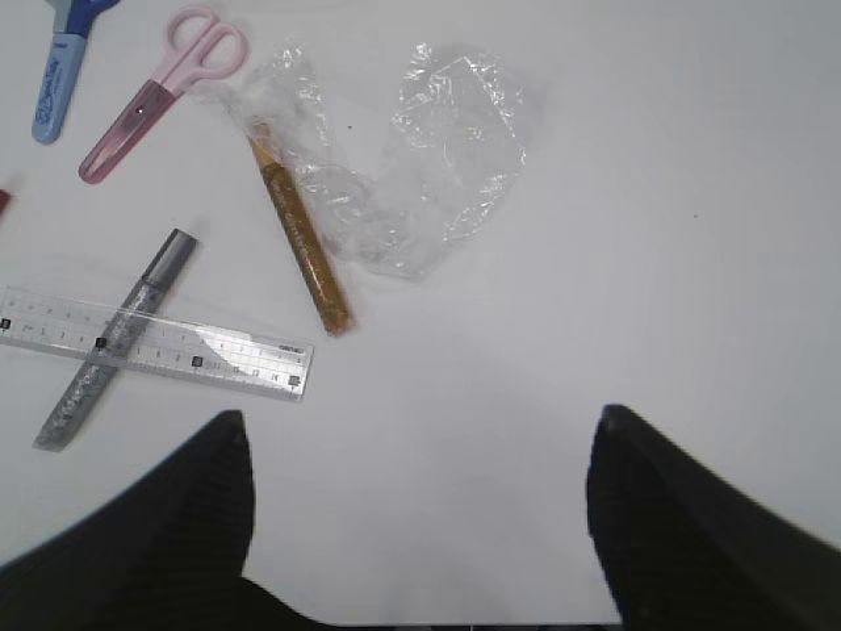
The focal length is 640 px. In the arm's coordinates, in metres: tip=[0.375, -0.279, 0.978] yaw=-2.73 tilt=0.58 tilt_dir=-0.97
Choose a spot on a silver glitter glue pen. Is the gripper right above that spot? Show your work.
Silver glitter glue pen: at (124, 329)
Going straight down, the gripper lands at: (459, 400)
Offset right in the picture ≈ -0.171 m
Offset up in the picture ≈ 0.038 m
Picture right, in the arm's axes = (cos(yaw), sin(yaw)) = (cos(-2.73), sin(-2.73)) = (-0.916, -0.400)
Picture up, in the arm's axes = (-sin(yaw), cos(yaw)) = (0.400, -0.916)
Move = offset right · picture right + offset up · picture up = -0.171 · (-0.916, -0.400) + 0.038 · (0.400, -0.916) = (0.172, 0.034) m
Goal = tip + move = (0.375, -0.279) + (0.172, 0.034) = (0.547, -0.245) m
Distance to move = √(0.172² + 0.034²) = 0.175 m
Lined up (within 0.02 m)? 0.175 ≥ 0.02, so no
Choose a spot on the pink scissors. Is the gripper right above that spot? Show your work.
Pink scissors: at (181, 66)
Going straight down, the gripper lands at: (459, 400)
Offset right in the picture ≈ -0.157 m
Offset up in the picture ≈ 0.191 m
Picture right, in the arm's axes = (cos(yaw), sin(yaw)) = (cos(-2.73), sin(-2.73)) = (-0.916, -0.400)
Picture up, in the arm's axes = (-sin(yaw), cos(yaw)) = (0.400, -0.916)
Move = offset right · picture right + offset up · picture up = -0.157 · (-0.916, -0.400) + 0.191 · (0.400, -0.916) = (0.220, -0.112) m
Goal = tip + move = (0.375, -0.279) + (0.220, -0.112) = (0.595, -0.391) m
Distance to move = √(0.220² + (-0.112)²) = 0.247 m
Lined up (within 0.02 m)? 0.247 ≥ 0.02, so no
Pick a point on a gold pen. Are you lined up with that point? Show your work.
Gold pen: at (329, 296)
Going straight down, the gripper lands at: (459, 400)
Offset right in the picture ≈ -0.065 m
Offset up in the picture ≈ 0.052 m
Picture right, in the arm's axes = (cos(yaw), sin(yaw)) = (cos(-2.73), sin(-2.73)) = (-0.916, -0.400)
Picture up, in the arm's axes = (-sin(yaw), cos(yaw)) = (0.400, -0.916)
Move = offset right · picture right + offset up · picture up = -0.065 · (-0.916, -0.400) + 0.052 · (0.400, -0.916) = (0.080, -0.022) m
Goal = tip + move = (0.375, -0.279) + (0.080, -0.022) = (0.455, -0.301) m
Distance to move = √(0.080² + (-0.022)²) = 0.083 m
Lined up (within 0.02 m)? 0.083 ≥ 0.02, so no
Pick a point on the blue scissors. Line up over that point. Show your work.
Blue scissors: at (68, 58)
Going straight down, the gripper lands at: (459, 400)
Offset right in the picture ≈ -0.225 m
Offset up in the picture ≈ 0.199 m
Picture right, in the arm's axes = (cos(yaw), sin(yaw)) = (cos(-2.73), sin(-2.73)) = (-0.916, -0.400)
Picture up, in the arm's axes = (-sin(yaw), cos(yaw)) = (0.400, -0.916)
Move = offset right · picture right + offset up · picture up = -0.225 · (-0.916, -0.400) + 0.199 · (0.400, -0.916) = (0.286, -0.092) m
Goal = tip + move = (0.375, -0.279) + (0.286, -0.092) = (0.661, -0.371) m
Distance to move = √(0.286² + (-0.092)²) = 0.300 m
Lined up to begin with (within 0.02 m)? 0.300 ≥ 0.02, so no
